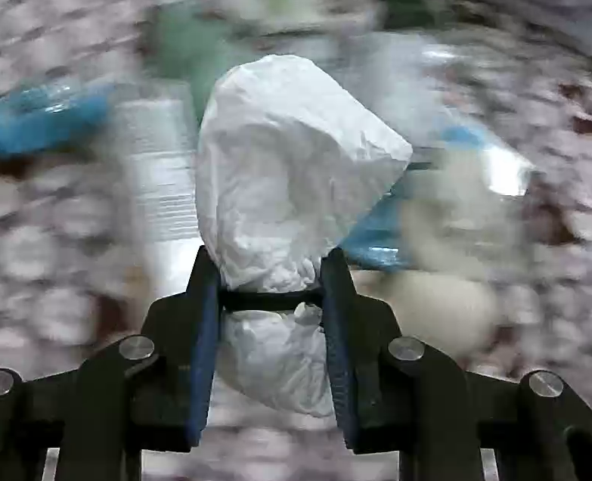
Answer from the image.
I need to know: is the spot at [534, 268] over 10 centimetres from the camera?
Yep

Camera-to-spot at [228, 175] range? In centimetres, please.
Roughly 11.3 centimetres

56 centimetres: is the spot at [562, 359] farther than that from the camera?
Nope

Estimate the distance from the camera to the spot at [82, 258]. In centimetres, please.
Roughly 21.8 centimetres

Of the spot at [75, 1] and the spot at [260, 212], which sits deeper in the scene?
The spot at [75, 1]

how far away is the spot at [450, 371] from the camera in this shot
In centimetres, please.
Roughly 7.7 centimetres

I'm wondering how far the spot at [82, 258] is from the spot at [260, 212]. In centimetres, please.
Roughly 14.5 centimetres

